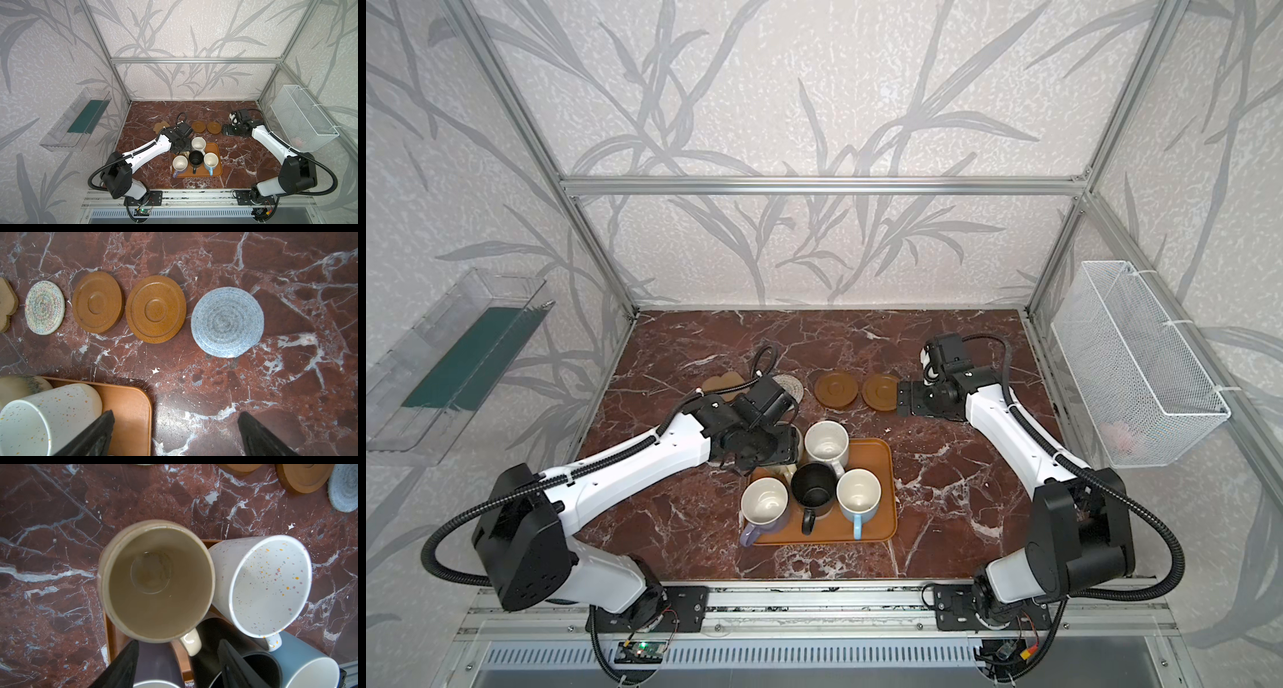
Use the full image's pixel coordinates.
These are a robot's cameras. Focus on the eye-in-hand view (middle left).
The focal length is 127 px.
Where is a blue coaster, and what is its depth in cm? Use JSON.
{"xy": [227, 322], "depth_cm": 19.8}
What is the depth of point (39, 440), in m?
0.198
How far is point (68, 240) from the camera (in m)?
0.266
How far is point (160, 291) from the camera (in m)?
0.217
